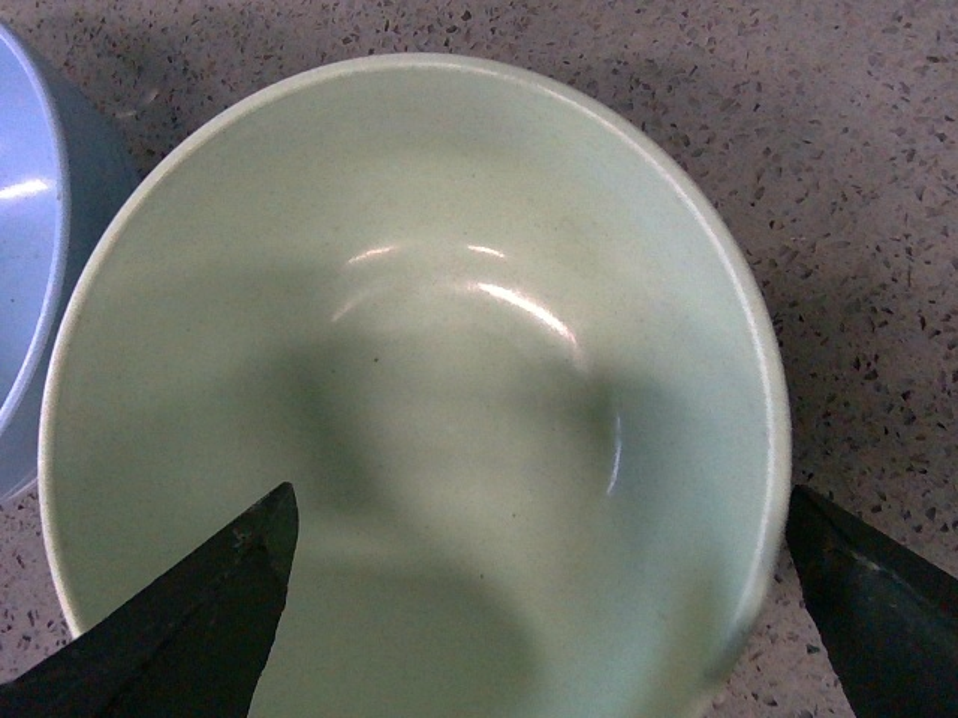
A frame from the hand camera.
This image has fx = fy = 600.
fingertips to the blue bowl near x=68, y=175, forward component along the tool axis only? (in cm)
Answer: about 4.9cm
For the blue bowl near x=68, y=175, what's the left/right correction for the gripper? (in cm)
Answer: left: 9.3cm
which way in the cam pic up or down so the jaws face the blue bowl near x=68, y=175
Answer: up
